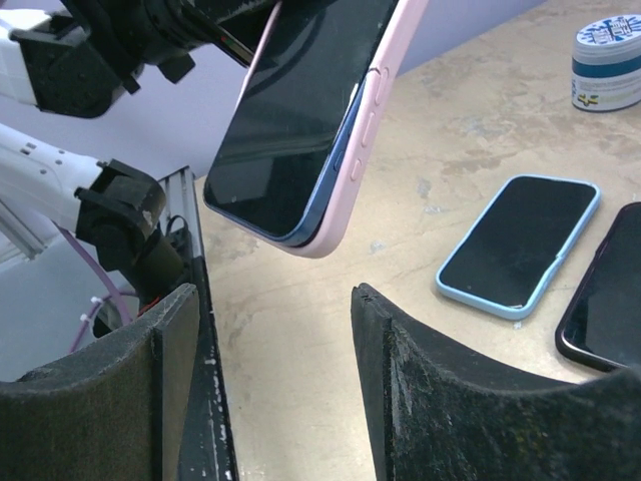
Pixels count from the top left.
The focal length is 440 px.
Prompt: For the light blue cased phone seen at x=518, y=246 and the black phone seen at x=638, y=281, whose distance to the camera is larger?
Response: light blue cased phone

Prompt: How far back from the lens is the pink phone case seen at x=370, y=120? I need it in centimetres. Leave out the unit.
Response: 14.2

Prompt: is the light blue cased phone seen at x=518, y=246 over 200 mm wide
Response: no

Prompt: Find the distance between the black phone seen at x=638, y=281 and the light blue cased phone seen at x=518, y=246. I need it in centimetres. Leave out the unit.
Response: 8.0

